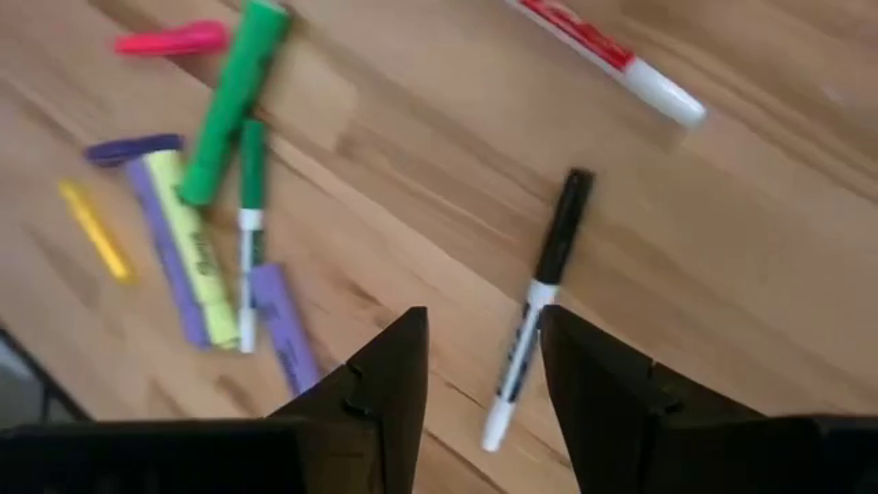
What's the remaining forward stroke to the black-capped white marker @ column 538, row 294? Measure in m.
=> Approximately 0.074 meters.
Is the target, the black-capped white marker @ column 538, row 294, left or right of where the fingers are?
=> Right.
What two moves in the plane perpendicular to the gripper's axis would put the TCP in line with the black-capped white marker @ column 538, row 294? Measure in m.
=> Right by 0.028 meters, then down by 0.029 meters.
